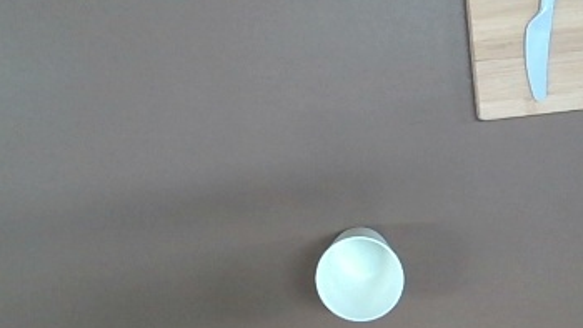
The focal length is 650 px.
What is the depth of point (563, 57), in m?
0.605
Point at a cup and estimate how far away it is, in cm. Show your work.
Position in the image: (358, 272)
Edge pixels: (329, 247), (392, 309)
Size in the image = √((392 - 329)² + (309 - 247)²) = 88 px
Real size ≈ 7.7 cm
Depth = focal length × real size / size in the image = 650 × 7.7 / 88 = 56.9 cm
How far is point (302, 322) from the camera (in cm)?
65.3
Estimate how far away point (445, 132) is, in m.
0.620
